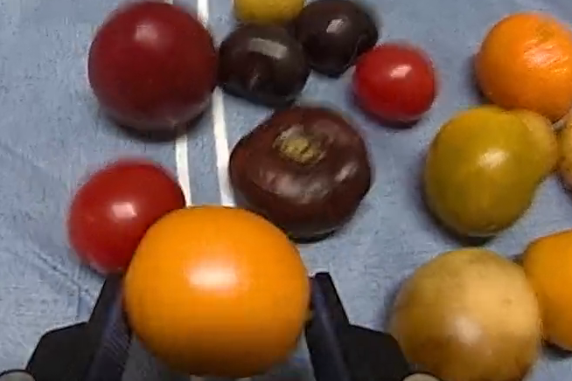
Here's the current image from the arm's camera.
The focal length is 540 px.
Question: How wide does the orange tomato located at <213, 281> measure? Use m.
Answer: 0.037 m

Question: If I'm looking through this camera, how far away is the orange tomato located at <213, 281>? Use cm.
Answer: 9.7 cm

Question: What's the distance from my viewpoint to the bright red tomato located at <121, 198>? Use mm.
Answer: 130 mm

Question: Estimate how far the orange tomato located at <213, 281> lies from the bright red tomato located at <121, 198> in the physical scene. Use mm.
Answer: 41 mm

